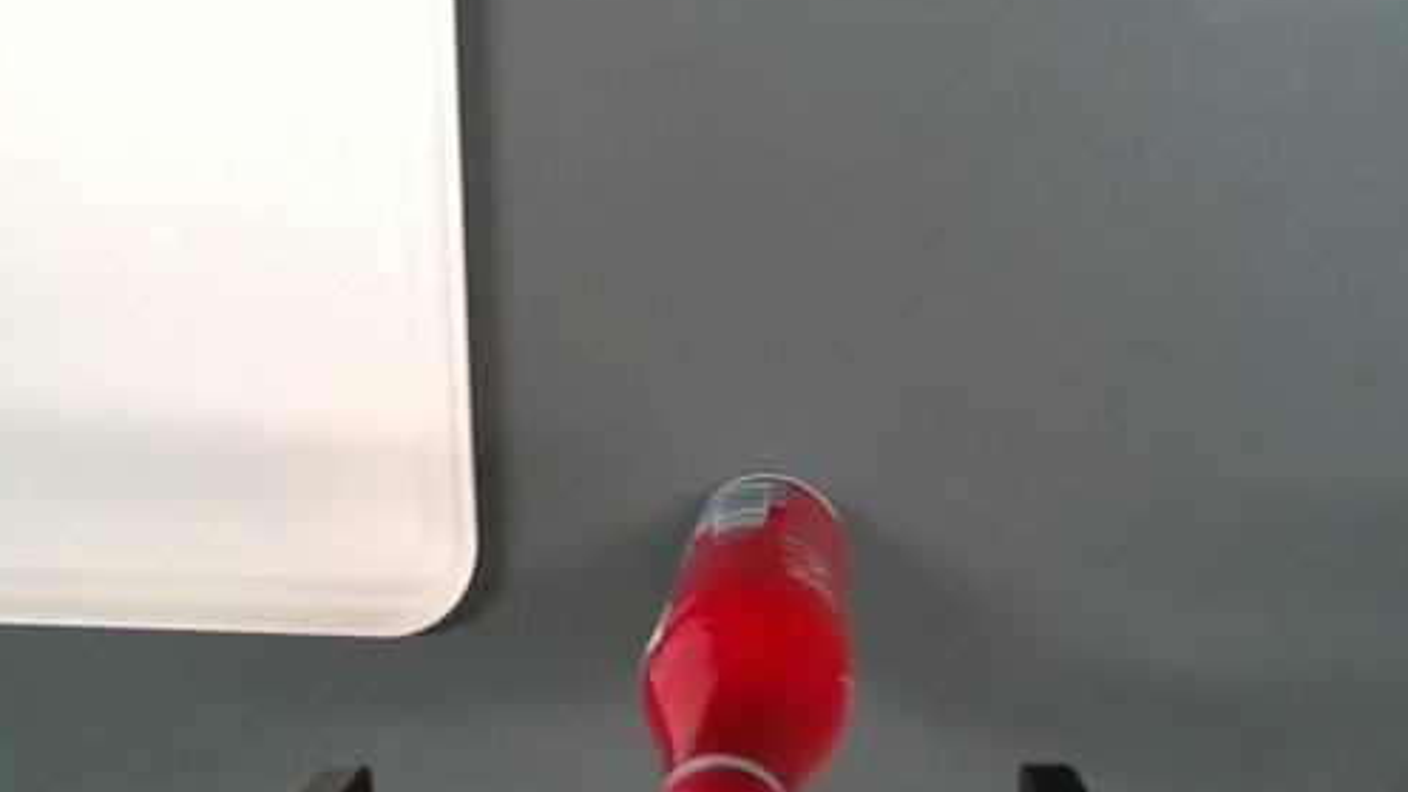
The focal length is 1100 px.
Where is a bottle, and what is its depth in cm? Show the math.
Position in the image: (745, 671)
Edges: (645, 708), (847, 708)
Apparent size = 847 − 645 = 202 px
Physical size ≈ 4.7 cm
Depth = focal length × physical size / apparent size = 1100 × 4.7 / 202 = 25.6 cm
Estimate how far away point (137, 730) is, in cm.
40.0
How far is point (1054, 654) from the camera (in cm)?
38.3
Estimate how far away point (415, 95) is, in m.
0.349
